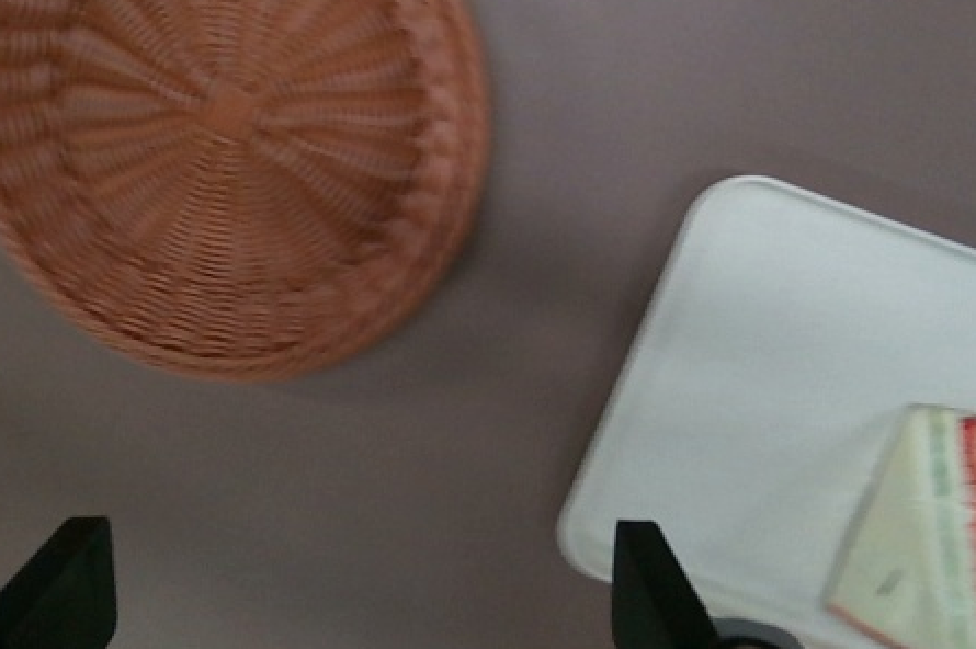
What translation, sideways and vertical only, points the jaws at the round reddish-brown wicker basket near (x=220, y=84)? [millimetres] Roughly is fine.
left: 107 mm and up: 97 mm

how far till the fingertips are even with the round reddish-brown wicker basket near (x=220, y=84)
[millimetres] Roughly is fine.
340 mm

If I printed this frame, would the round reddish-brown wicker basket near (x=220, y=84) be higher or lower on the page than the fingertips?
higher

